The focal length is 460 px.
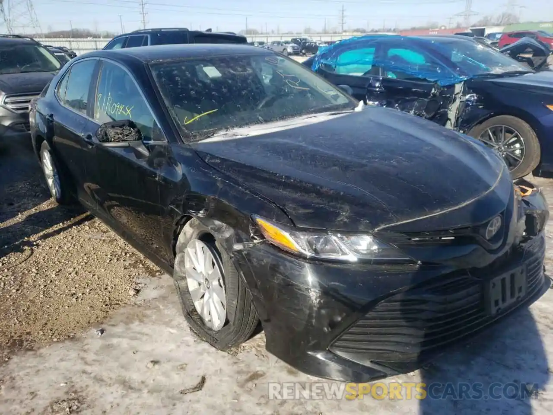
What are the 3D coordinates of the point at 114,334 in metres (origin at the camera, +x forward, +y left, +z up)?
(2.81, 0.98, -0.77)

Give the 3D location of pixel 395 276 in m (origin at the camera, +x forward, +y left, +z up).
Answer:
(1.91, -0.49, -0.29)

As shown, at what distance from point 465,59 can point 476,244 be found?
4449 mm

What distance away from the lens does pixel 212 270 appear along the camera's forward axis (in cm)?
245

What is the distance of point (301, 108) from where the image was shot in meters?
3.30

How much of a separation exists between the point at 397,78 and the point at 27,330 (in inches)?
194

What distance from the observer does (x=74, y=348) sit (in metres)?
2.71

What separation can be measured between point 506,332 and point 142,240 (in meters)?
2.35

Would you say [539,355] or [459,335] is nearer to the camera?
[459,335]

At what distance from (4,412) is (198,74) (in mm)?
2241

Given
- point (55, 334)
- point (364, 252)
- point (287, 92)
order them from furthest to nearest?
point (287, 92) → point (55, 334) → point (364, 252)

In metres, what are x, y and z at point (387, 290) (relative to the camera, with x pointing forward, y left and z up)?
(1.89, -0.45, -0.34)

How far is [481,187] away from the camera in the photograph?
226 cm

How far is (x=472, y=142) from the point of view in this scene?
2.88 m

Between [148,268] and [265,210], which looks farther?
[148,268]

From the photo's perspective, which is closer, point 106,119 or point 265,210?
point 265,210

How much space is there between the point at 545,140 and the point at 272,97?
125 inches

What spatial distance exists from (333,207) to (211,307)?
956 mm

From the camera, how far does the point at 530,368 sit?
2.34m

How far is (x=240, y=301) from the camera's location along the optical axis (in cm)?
225

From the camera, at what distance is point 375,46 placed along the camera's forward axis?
632 cm

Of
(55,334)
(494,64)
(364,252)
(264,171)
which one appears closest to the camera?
(364,252)

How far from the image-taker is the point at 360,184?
2.18 metres
